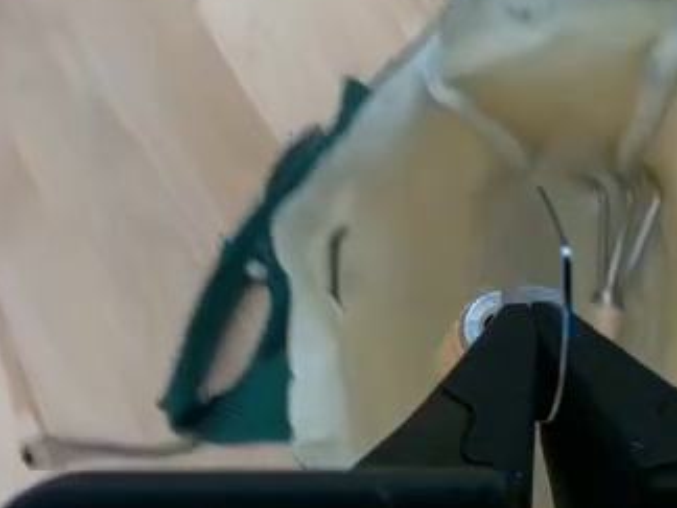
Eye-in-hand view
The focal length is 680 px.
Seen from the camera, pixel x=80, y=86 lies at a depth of 455 millimeters.
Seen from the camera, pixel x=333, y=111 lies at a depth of 385 millimeters.
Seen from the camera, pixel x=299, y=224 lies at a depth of 219 millimeters.
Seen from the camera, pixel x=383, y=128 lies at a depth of 218 millimeters.
